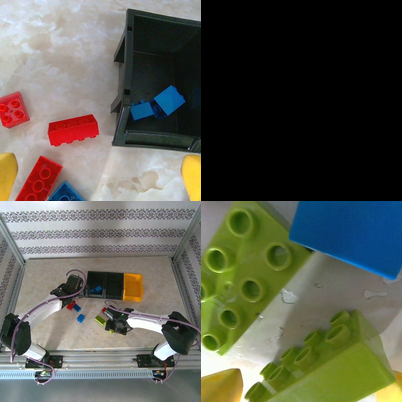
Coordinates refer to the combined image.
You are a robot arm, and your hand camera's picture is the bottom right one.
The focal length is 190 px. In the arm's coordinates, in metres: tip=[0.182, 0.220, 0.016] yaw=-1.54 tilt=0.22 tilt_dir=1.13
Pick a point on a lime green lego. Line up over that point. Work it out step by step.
Lime green lego: pixel (322, 381)
Spot straight below the gripper: (308, 377)
Offset right in the image ≈ 0.008 m
Offset up in the image ≈ 0.016 m, ignoring height (the point only appears below the landing spot because of the viewpoint)
Image right, in the arm's axes = (cos(yaw), sin(yaw)) = (cos(-1.54), sin(-1.54)) = (0.031, -1.000)
Image up, in the arm's axes = (-sin(yaw), cos(yaw)) = (1.000, 0.031)
Move = offset right × image right + offset up × image up = 0.008 × (0.031, -1.000) + 0.016 × (1.000, 0.031) = (0.016, -0.008) m
New position = tip + move = (0.182, 0.220) + (0.016, -0.008) = (0.198, 0.212) m
Distance to move = √(0.016² + (-0.008)²) = 0.018 m
Lined up before moving (within 0.02 m)? 0.018 < 0.02, so yes
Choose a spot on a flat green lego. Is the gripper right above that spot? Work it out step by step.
Flat green lego: pixel (237, 273)
Spot straight below the gripper: (308, 377)
Offset right in the image ≈ -0.025 m
Offset up in the image ≈ 0.054 m
Image right, in the arm's axes = (cos(yaw), sin(yaw)) = (cos(-1.54), sin(-1.54)) = (0.031, -1.000)
Image up, in the arm's axes = (-sin(yaw), cos(yaw)) = (1.000, 0.031)
Move = offset right × image right + offset up × image up = -0.025 × (0.031, -1.000) + 0.054 × (1.000, 0.031) = (0.053, 0.027) m
New position = tip + move = (0.182, 0.220) + (0.053, 0.027) = (0.235, 0.247) m
Distance to move = √(0.053² + 0.027²) = 0.059 m
Lined up (within 0.02 m)? 0.059 ≥ 0.02, so no
